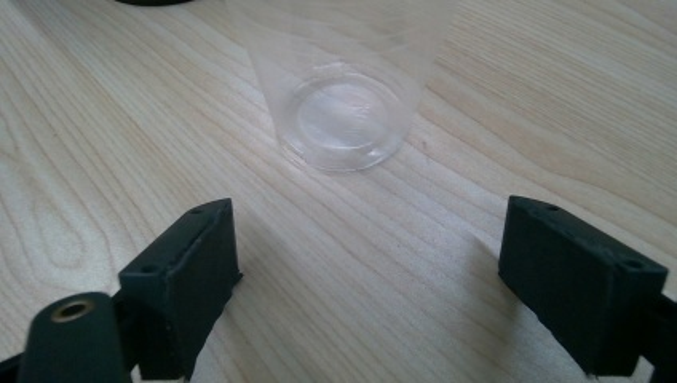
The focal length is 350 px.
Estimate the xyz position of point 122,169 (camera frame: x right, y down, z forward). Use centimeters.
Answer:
(-7.5, -0.7, 11.9)

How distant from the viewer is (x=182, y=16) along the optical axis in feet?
0.529

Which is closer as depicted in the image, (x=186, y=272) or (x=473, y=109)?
(x=186, y=272)

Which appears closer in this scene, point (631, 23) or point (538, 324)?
point (538, 324)

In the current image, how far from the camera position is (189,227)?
0.072 metres

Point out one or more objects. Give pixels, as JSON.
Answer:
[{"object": "clear plastic cup", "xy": [347, 96]}]

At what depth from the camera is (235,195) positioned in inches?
4.49

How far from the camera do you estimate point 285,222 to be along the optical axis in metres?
0.109

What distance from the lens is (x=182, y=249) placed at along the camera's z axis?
0.063m

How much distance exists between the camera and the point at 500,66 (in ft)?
0.469

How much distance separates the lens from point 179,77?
14.2 cm

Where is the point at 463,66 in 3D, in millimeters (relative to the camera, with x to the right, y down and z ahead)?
(52, -52, 143)

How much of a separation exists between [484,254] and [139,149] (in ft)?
0.398

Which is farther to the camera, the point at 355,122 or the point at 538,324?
the point at 355,122

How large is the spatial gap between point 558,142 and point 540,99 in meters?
0.021

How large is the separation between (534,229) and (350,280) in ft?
0.162

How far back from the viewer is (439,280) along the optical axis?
100 mm
